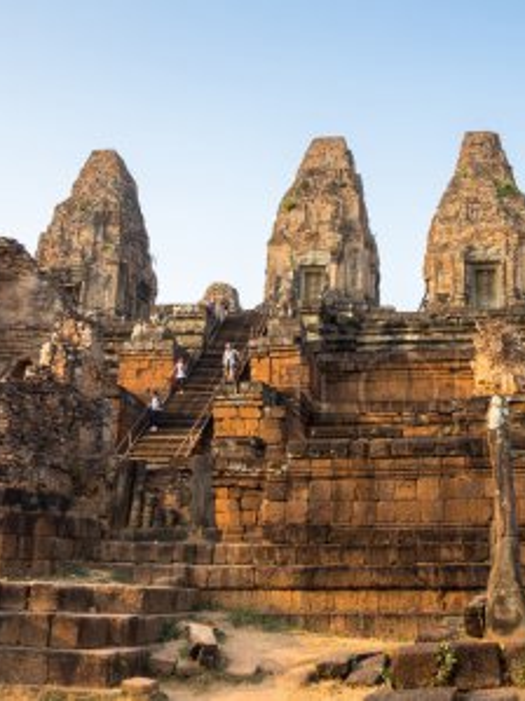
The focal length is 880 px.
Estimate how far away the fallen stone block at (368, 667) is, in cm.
693.6
